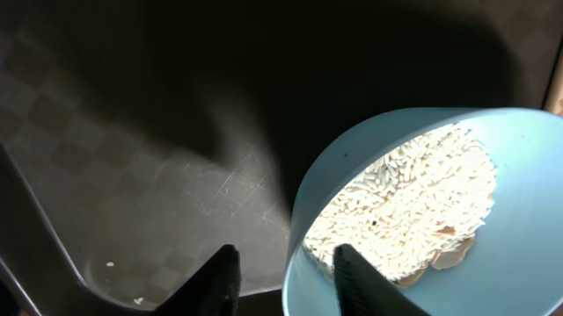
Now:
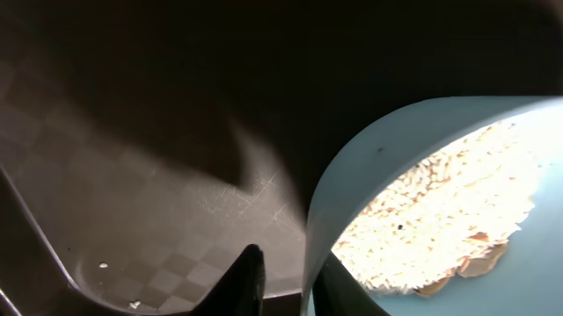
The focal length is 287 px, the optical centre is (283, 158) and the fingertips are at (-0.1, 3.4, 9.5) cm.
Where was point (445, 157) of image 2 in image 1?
[410, 160]
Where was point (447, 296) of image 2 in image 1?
[423, 287]
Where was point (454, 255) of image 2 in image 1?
[425, 248]
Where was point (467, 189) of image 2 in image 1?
[432, 188]
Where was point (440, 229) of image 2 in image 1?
[410, 224]
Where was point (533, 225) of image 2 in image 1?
[495, 219]
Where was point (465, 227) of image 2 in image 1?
[433, 222]
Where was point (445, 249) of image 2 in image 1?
[416, 243]
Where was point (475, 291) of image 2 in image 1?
[447, 283]
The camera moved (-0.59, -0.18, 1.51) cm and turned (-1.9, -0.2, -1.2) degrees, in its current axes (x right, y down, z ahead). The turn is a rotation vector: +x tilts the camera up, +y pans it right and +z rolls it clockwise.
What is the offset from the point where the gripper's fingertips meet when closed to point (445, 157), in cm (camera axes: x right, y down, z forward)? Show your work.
Same point in image 1: (410, 160)
Lens distortion: small
Without the rotation = (410, 160) rotated by (1.9, 0.2, 1.2) degrees = (411, 153)
Disparity in x = 411 - 445 = -34 px
Pixels from centre = 411 - 283 = 128 px
Depth = (focal length × move right - pixels from centre × move ahead) / disparity = (287 × (-0.59) - 128 × 1.51) / (-34) = (-169.33 - 193.28) / (-34) = -362.61 / (-34) = 10.7 cm
Right of the camera = (x - centre x) × depth / focal length = (445 - 283) × 10.7 / 287 = 6.0 cm
Down from the camera = (y - centre y) × depth / focal length = (157 - 158) × 10.7 / 287 = 0.0 cm
From the fingertips = (right, down, depth) - fingertips = (6.0, 0.0, 10.7) - (-0.1, 3.4, 9.5) = (6.1, -3.4, 1.2) cm
Is that point where the fingertips would close? no
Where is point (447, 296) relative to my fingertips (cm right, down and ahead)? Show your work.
Same point in image 1: (423, 287)
Lens distortion: small
Without the rotation = (423, 287) rotated by (1.9, 0.2, 1.2) degrees = (420, 279)
Disparity in x = 420 - 447 = -27 px
Pixels from centre = 420 - 283 = 137 px
Depth = (focal length × move right - pixels from centre × move ahead) / disparity = (287 × (-0.59) - 137 × 1.51) / (-27) = (-169.33 - 206.87) / (-27) = -376.2 / (-27) = 13.9 cm
Right of the camera = (x - centre x) × depth / focal length = (447 - 283) × 13.9 / 287 = 7.9 cm
Down from the camera = (y - centre y) × depth / focal length = (296 - 158) × 13.9 / 287 = 6.7 cm
From the fingertips = (right, down, depth) - fingertips = (7.9, 6.7, 13.9) - (-0.1, 3.4, 9.5) = (8.0, 3.3, 4.4) cm
Is that point where the fingertips would close? no
